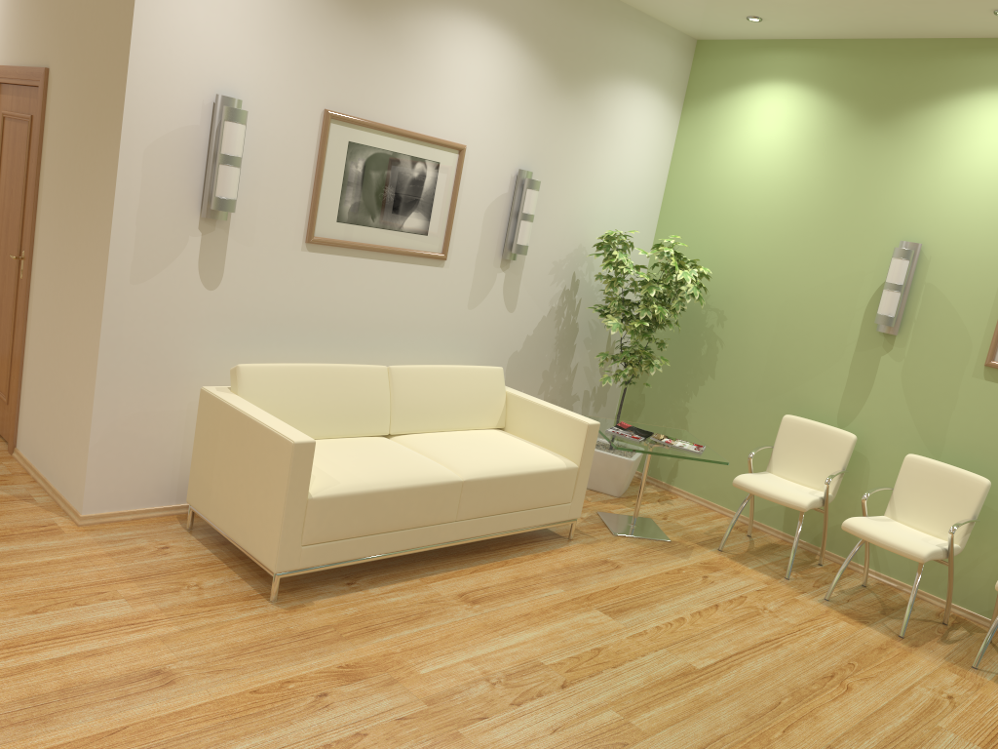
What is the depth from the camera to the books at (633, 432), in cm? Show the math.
Opposite edges: (612, 427), (651, 436)
Real size across the line of sight ≈ 25.6 cm
Apparent size = √((651 - 612)² + (436 - 427)²) = 40 px
Focal length ≈ 860 px
Distance from the camera = focal length · real size / apparent size = 860 · 25.6 / 40 = 550.4 cm
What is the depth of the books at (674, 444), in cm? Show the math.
Opposite edges: (651, 436), (704, 450)
Real size across the line of sight ≈ 34.5 cm
Apparent size = √((704 - 651)² + (450 - 436)²) = 55 px
Distance from the camera = focal length · real size / apparent size = 860 · 34.5 / 55 = 539.5 cm
